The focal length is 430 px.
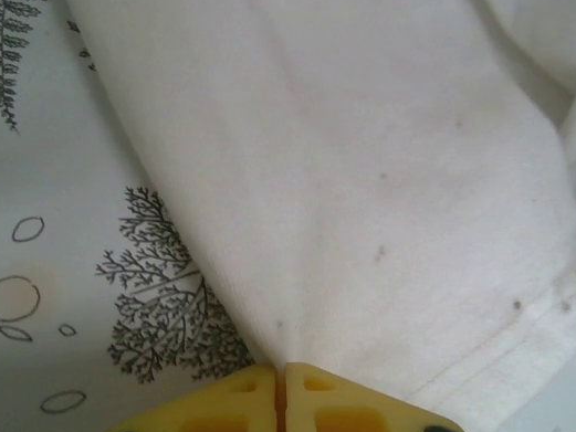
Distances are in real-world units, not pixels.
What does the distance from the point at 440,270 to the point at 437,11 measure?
8.0 centimetres

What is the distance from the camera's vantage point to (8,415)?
0.077 metres

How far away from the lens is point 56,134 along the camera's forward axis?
0.087m

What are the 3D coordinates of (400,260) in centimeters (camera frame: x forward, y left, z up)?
(11.2, -2.9, -1.1)

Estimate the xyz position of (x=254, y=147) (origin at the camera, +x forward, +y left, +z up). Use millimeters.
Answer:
(100, 8, 16)

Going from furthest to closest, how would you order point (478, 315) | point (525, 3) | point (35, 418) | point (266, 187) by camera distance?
1. point (525, 3)
2. point (478, 315)
3. point (266, 187)
4. point (35, 418)

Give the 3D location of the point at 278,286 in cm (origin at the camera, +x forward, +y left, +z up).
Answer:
(9.6, 0.2, -1.6)

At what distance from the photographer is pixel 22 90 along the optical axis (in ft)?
0.280

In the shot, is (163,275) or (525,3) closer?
(163,275)

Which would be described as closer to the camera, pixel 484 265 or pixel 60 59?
pixel 60 59

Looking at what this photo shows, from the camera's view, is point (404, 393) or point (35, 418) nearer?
point (35, 418)

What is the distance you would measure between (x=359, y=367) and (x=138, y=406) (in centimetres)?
5.1

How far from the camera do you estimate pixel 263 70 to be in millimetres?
105

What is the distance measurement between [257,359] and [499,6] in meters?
0.136

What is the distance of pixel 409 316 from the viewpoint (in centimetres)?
11.1

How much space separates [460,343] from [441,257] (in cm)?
2.4

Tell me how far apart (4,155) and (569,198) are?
160mm

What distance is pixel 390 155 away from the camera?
0.117 meters

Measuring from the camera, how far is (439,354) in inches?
4.49

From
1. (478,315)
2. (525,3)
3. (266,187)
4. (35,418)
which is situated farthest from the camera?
(525,3)

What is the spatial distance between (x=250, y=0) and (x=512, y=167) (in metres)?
0.090

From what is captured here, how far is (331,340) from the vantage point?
0.100 meters

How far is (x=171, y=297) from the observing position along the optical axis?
0.303ft
